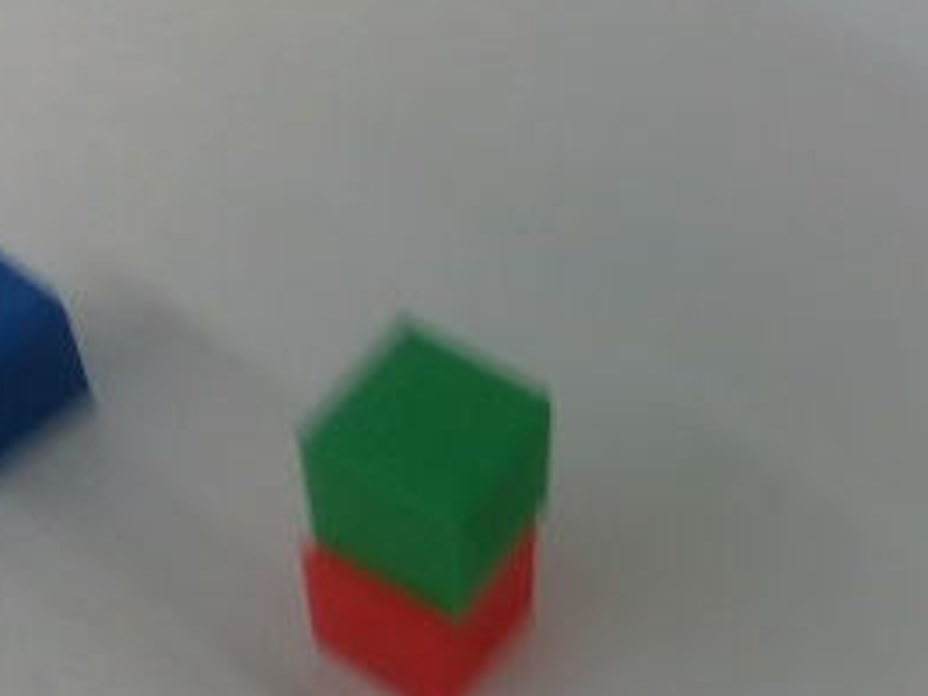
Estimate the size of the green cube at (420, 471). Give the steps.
Actual size: about 6.7 cm
Edges: (365, 569), (485, 360)
Size in the image = sqrt((485 - 365)^2 + (569 - 360)^2) = 241 px
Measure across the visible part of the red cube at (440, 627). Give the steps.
Actual size: about 6.2 cm
Edges: (316, 635), (522, 622)
Size in the image = sqrt((522 - 316)^2 + (635 - 622)^2) = 206 px
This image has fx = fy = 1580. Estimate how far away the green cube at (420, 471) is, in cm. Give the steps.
Distance = focal length * actual size / size in the image = 1580 * 6.7 / 241 = 43.9 cm
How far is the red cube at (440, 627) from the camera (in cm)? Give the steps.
Distance = focal length * actual size / size in the image = 1580 * 6.2 / 206 = 47.6 cm
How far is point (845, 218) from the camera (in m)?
0.61
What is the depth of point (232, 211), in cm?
59.0
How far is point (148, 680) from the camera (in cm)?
47.2
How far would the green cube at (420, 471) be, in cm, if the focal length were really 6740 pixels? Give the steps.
Distance = focal length * actual size / size in the image = 6740 * 6.7 / 241 = 187.4 cm
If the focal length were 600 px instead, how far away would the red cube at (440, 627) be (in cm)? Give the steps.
Distance = focal length * actual size / size in the image = 600 * 6.2 / 206 = 18.1 cm
